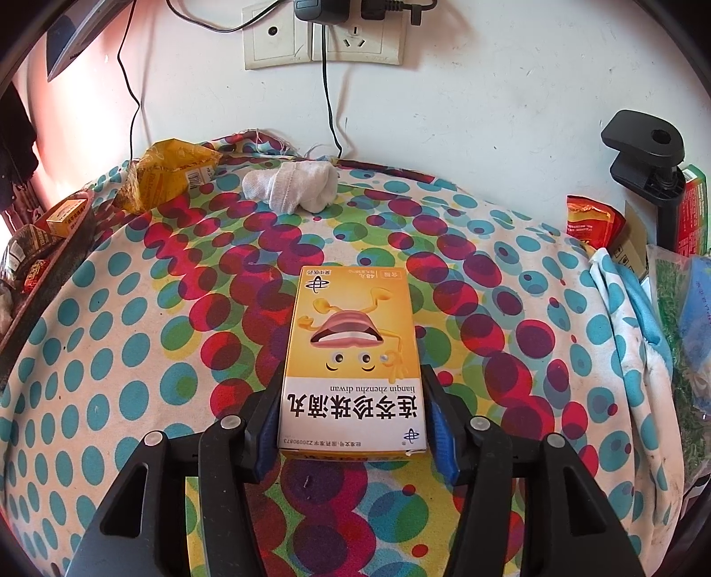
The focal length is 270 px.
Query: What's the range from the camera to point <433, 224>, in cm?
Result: 20.4 cm
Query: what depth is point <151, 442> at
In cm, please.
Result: 5.7 cm
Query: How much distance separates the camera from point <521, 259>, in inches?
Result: 7.2 in
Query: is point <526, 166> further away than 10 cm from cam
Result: yep
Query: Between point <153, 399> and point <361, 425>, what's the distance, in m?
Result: 0.113 m
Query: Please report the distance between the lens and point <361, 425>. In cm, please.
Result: 8.5 cm
